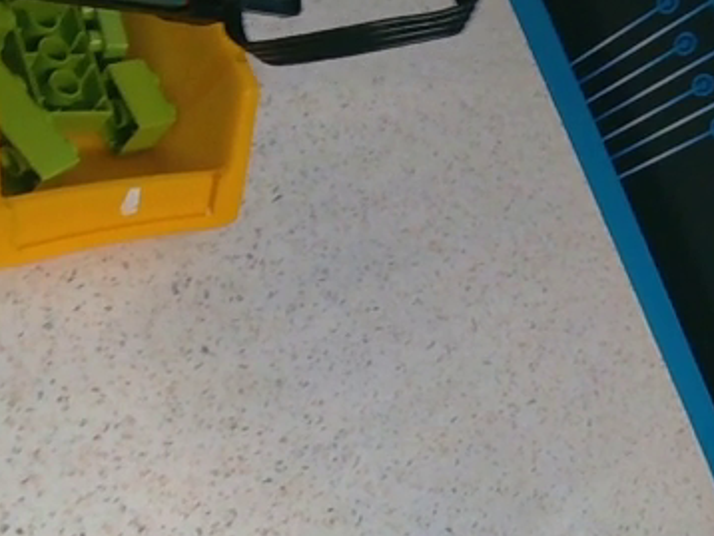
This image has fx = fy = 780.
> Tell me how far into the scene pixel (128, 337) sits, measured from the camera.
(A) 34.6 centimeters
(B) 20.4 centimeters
(A) 34.6 centimeters
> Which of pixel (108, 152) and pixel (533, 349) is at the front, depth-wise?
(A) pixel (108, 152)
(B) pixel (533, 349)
(A) pixel (108, 152)
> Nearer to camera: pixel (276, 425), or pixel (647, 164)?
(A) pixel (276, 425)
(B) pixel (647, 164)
(A) pixel (276, 425)
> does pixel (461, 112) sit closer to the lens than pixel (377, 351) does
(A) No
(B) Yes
(A) No
